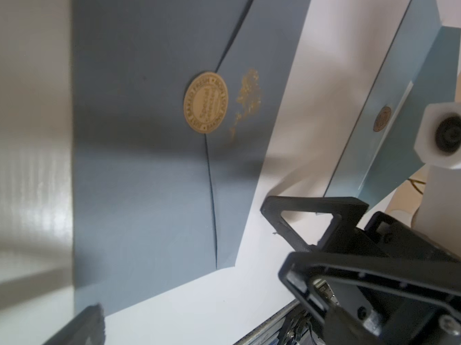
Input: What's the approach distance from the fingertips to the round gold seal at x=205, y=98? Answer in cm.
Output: 5.5
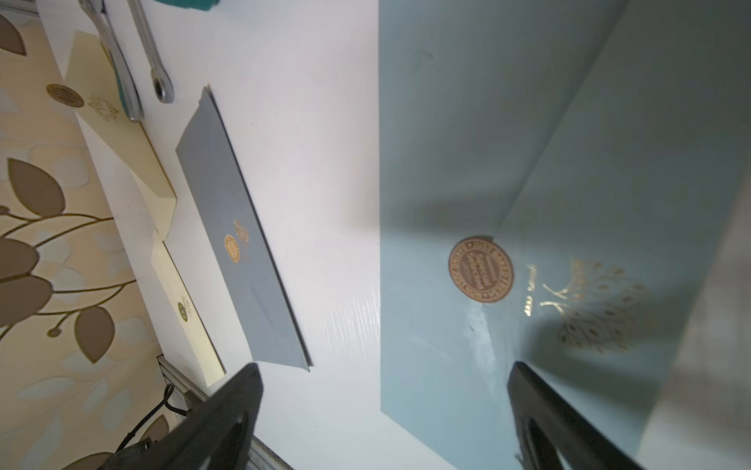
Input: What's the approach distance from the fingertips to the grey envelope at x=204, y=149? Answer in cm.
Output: 17.5
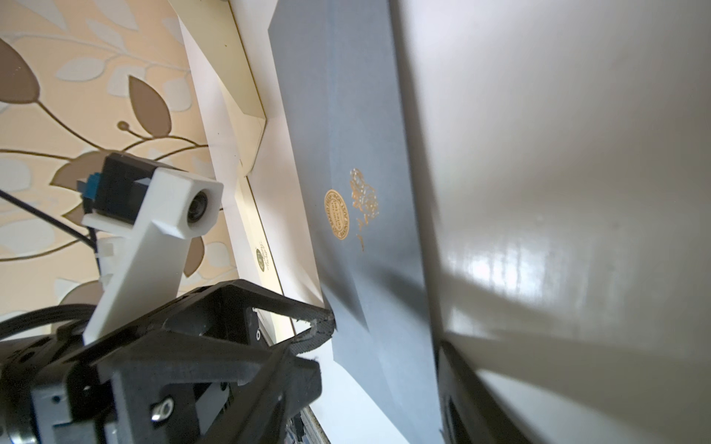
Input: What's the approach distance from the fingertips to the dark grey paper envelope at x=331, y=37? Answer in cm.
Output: 6.2
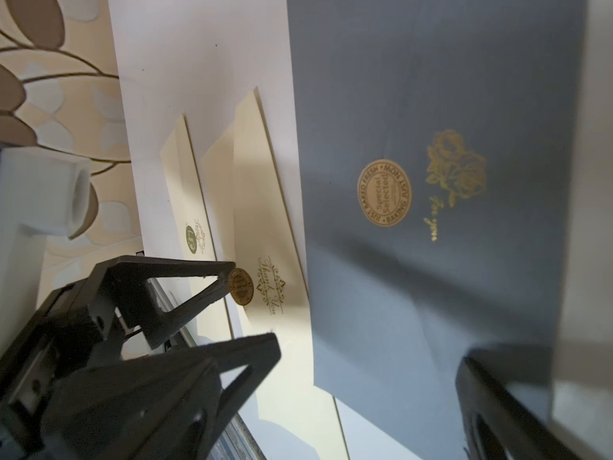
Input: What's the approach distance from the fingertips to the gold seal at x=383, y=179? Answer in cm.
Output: 4.2
